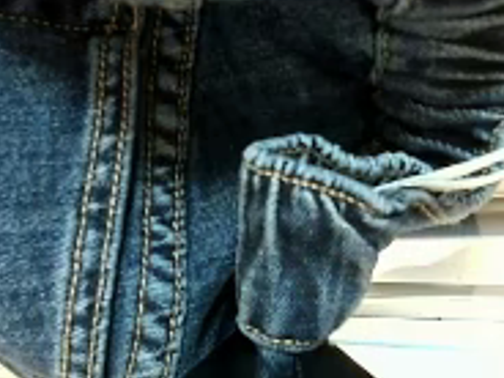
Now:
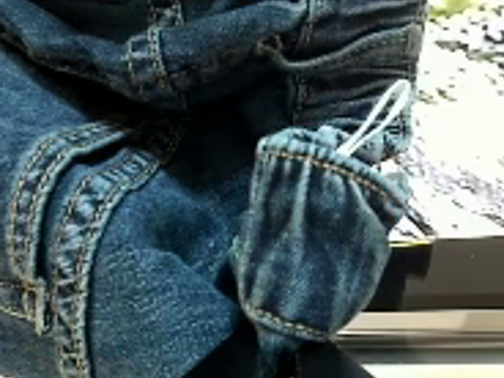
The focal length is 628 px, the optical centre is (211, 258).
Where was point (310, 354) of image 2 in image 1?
on the gripper
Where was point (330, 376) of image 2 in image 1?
on the gripper
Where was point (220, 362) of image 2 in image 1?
on the gripper
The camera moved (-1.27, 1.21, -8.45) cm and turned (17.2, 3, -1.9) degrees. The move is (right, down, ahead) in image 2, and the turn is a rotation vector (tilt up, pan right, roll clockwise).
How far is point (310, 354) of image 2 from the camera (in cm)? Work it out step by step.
Match in image 1: it moves with the camera, so can't triangulate
Depth by eye ≈ 13.8 cm
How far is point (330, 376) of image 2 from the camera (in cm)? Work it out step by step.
Match in image 1: it moves with the camera, so can't triangulate
Depth by eye ≈ 12.6 cm
